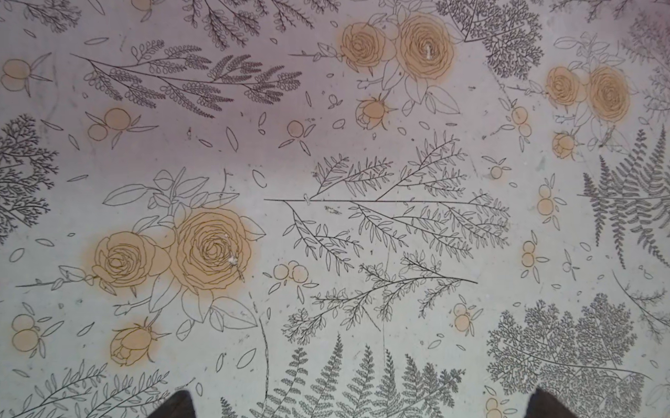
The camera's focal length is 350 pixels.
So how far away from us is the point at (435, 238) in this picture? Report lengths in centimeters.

21.7 cm

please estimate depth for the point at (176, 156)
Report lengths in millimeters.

196 mm

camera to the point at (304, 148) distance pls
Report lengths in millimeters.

207 mm

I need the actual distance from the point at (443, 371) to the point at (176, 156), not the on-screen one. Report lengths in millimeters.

194 mm

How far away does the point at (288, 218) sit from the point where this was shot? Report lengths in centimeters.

20.3 cm

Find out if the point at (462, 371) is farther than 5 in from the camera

Yes

